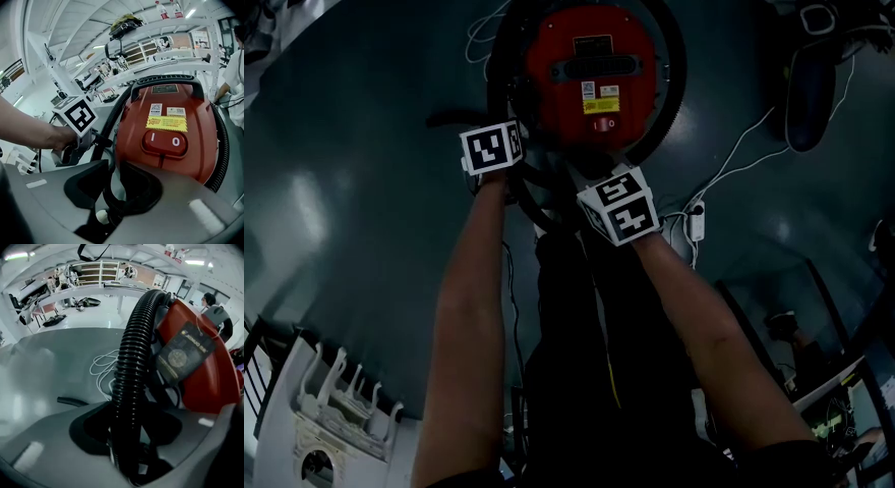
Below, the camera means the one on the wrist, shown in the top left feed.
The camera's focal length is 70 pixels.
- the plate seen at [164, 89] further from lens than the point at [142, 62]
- No
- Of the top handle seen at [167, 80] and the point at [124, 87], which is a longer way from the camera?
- The point at [124, 87]
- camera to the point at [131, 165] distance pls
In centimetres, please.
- Roughly 8.6 centimetres
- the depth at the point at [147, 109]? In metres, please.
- Roughly 0.136 metres
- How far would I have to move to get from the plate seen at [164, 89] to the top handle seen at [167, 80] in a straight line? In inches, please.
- Roughly 2.1 inches
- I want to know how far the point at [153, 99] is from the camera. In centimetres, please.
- Roughly 14.5 centimetres
